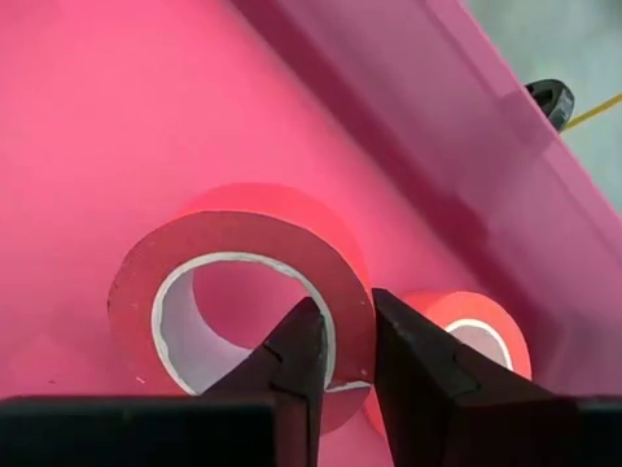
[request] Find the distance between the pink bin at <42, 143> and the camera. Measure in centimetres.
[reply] 12.0 centimetres
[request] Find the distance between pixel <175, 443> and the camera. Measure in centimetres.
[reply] 3.5 centimetres
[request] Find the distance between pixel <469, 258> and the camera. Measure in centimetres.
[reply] 17.6 centimetres
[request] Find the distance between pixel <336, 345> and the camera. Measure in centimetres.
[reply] 9.1 centimetres
